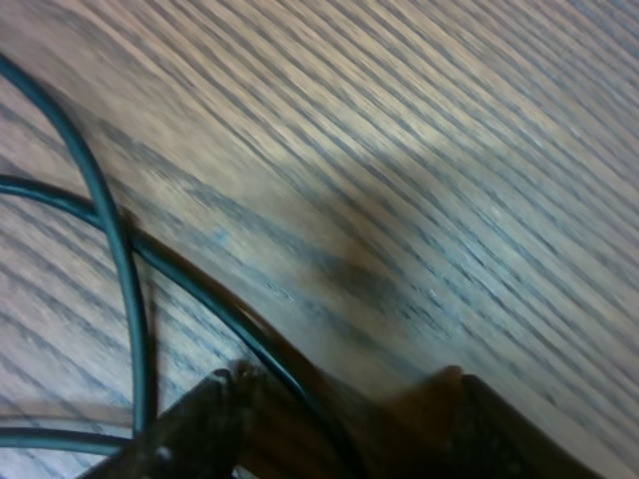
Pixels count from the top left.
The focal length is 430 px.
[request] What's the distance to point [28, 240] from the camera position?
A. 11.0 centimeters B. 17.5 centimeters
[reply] A
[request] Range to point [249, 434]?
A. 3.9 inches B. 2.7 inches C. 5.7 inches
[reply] A
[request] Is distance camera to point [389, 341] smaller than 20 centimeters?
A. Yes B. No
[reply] A
